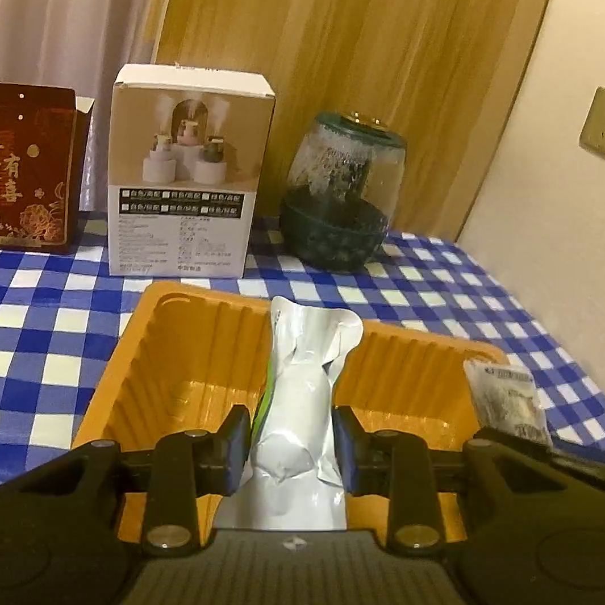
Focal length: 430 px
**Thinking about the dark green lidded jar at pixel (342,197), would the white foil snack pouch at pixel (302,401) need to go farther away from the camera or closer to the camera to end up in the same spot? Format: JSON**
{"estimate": "farther"}

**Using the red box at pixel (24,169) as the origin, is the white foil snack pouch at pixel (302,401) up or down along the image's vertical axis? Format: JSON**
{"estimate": "down"}

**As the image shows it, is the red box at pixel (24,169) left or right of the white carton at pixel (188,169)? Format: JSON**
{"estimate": "left"}

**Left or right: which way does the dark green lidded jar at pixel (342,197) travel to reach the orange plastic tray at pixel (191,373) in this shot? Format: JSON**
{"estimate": "left"}

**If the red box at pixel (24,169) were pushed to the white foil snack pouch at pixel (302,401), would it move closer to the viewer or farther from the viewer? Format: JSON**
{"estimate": "closer"}

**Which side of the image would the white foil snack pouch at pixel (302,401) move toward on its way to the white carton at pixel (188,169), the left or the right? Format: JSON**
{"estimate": "left"}

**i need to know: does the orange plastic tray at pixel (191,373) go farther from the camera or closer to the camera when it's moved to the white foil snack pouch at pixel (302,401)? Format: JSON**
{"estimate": "closer"}

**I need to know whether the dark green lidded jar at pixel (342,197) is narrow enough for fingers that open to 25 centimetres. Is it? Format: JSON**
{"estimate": true}

